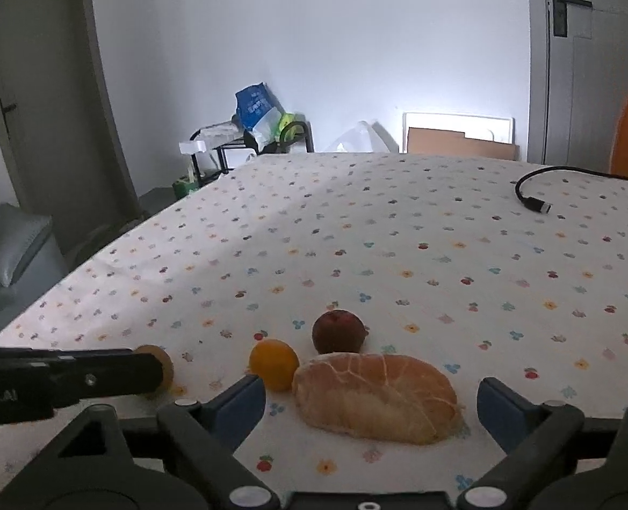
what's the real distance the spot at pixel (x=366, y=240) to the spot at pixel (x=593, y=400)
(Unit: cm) Just about 18.9 centimetres.
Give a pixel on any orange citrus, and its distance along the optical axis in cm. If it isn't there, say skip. (x=273, y=364), 17.9 centimetres
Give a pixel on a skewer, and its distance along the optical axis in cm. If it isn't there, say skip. skip
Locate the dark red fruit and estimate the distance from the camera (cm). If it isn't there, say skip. (x=338, y=332), 19.0 centimetres
